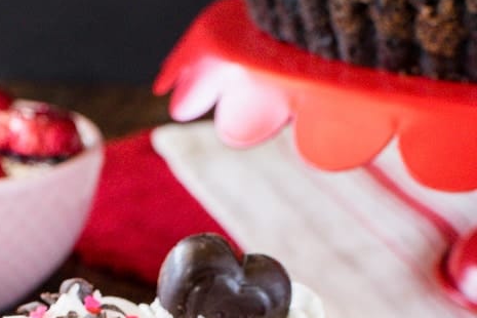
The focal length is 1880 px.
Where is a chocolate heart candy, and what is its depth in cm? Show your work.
Position in the image: (224, 288)
Edges: (161, 268), (288, 309)
Size in pixels = √((288 - 161)² + (309 - 268)²) = 133 px
Actual size ≈ 3.0 cm
Depth = focal length · actual size / size in pixels = 1880 · 3.0 / 133 = 42.4 cm
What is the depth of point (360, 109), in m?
0.452
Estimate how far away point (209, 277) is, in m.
0.416
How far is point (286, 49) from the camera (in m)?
0.500
